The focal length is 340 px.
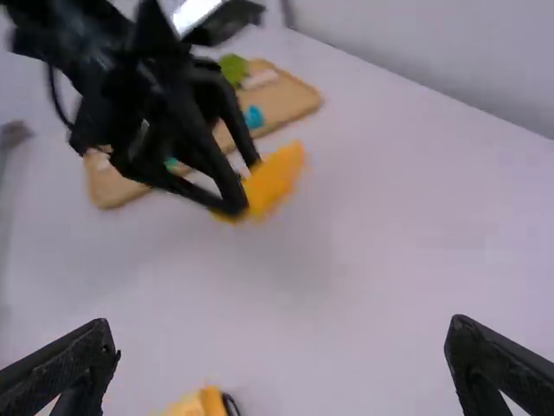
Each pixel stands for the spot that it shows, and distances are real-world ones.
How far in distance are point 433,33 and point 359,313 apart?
1.392 feet

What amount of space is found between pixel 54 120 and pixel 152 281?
60.3cm

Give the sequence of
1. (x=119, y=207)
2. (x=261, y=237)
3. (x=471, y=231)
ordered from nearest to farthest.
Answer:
(x=471, y=231) → (x=261, y=237) → (x=119, y=207)

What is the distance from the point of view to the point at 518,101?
1.357 ft

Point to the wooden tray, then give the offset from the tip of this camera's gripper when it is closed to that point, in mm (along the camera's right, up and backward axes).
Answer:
[293, 98], offset (24, 224, -471)

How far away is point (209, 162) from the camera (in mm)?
187

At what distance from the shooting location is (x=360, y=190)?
38.3 cm

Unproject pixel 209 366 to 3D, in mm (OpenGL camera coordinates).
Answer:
(-57, -128, -281)

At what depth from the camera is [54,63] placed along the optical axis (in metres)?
0.212

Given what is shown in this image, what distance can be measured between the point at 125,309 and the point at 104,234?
0.440 ft

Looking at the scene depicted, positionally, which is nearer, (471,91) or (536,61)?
(536,61)

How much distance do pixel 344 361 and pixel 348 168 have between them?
0.759ft

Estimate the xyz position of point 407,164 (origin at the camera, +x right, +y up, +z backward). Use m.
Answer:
(0.151, 0.056, -0.396)

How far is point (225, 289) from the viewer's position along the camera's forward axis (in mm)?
331

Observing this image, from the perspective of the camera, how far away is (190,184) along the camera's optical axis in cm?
20.3

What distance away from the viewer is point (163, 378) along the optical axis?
0.284 m

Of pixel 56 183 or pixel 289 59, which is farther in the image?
pixel 289 59

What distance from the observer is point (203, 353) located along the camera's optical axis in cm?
29.1
